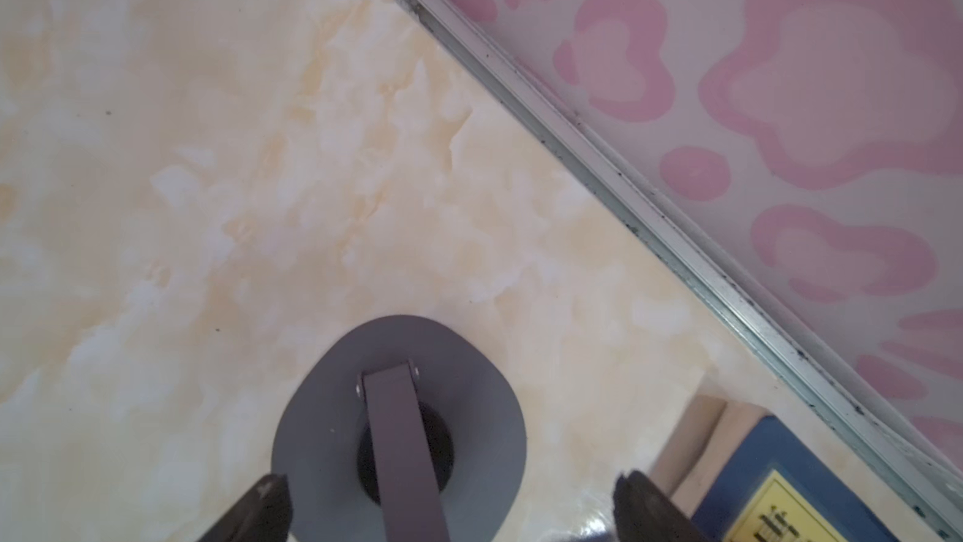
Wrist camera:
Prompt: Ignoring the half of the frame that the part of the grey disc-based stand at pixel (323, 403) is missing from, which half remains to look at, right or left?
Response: left

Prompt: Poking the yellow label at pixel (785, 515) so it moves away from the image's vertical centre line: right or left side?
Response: left

